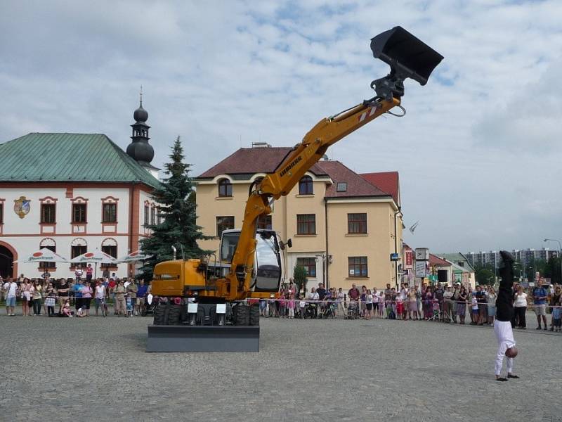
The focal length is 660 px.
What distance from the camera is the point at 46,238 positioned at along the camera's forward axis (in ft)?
166

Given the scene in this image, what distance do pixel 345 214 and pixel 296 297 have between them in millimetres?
14803

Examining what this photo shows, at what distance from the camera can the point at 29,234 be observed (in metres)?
50.7

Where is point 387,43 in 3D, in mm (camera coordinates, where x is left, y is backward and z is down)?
(-1951, -12164, -3072)

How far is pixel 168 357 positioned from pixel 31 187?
40810 millimetres

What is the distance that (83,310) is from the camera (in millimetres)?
29719

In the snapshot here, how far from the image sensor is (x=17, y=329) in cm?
2192

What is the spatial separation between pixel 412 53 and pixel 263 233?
702 centimetres

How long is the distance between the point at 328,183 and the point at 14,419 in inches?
1592

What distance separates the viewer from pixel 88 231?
2003 inches

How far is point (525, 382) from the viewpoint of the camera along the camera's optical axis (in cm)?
1093

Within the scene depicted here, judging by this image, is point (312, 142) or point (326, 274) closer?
point (312, 142)

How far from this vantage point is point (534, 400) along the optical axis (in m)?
9.31

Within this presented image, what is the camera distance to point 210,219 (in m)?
47.5

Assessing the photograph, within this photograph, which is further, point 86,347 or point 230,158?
point 230,158

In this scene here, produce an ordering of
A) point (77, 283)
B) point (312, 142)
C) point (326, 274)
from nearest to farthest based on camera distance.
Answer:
1. point (312, 142)
2. point (77, 283)
3. point (326, 274)

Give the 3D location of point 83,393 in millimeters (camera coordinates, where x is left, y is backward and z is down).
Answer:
(2914, -9812, 2696)

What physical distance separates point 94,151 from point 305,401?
49.1 meters

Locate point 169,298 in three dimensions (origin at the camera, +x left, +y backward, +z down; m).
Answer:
(3.07, -18.28, 2.41)

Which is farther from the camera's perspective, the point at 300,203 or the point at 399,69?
the point at 300,203

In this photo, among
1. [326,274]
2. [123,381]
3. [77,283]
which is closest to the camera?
[123,381]

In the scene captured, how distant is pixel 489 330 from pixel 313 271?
24517 millimetres

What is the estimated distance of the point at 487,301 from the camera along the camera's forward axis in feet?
83.7
